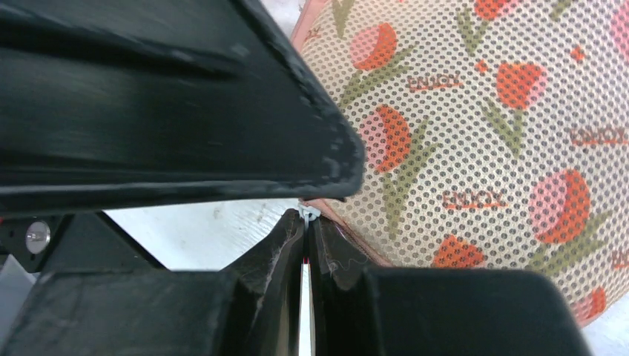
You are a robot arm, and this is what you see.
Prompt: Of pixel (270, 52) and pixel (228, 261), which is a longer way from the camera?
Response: pixel (228, 261)

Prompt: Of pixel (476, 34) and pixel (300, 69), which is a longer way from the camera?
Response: pixel (476, 34)

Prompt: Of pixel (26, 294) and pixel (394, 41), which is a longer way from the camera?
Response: pixel (26, 294)

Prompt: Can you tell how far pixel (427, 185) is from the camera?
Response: about 4.9 inches

